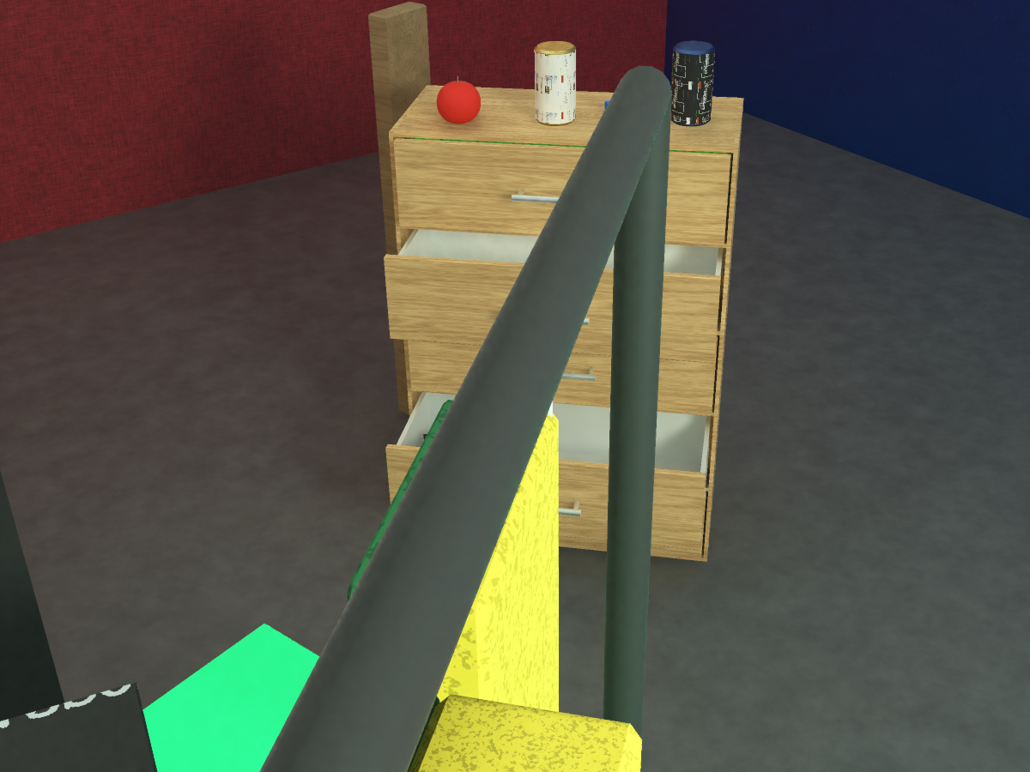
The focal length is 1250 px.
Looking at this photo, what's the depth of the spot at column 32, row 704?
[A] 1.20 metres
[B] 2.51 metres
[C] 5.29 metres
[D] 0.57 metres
A
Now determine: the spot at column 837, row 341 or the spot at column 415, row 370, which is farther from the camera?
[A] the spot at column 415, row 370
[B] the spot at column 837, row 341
B
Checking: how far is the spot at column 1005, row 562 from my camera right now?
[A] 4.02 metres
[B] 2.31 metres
B
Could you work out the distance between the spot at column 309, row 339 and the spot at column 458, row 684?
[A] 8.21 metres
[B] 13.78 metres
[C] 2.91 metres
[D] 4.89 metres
C
